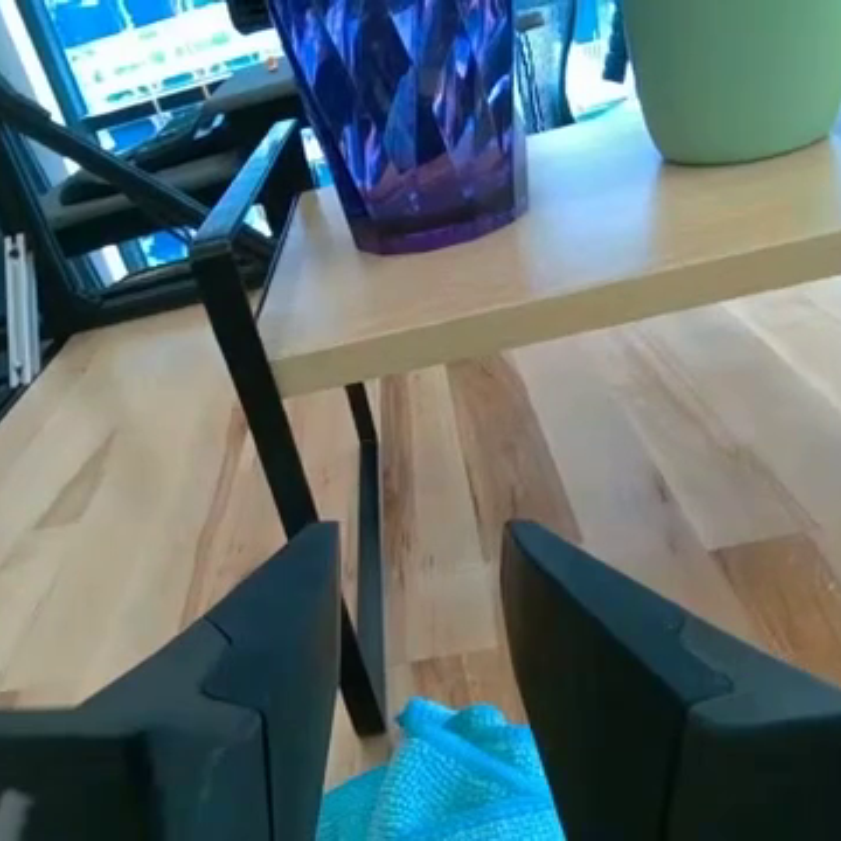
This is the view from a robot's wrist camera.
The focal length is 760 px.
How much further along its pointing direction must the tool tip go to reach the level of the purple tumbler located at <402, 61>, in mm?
142mm
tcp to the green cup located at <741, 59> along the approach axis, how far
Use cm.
14.7cm
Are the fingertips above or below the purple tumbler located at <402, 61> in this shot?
below
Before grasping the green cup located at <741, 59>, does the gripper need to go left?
no
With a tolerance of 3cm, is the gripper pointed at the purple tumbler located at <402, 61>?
no
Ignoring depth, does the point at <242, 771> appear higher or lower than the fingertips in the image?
lower
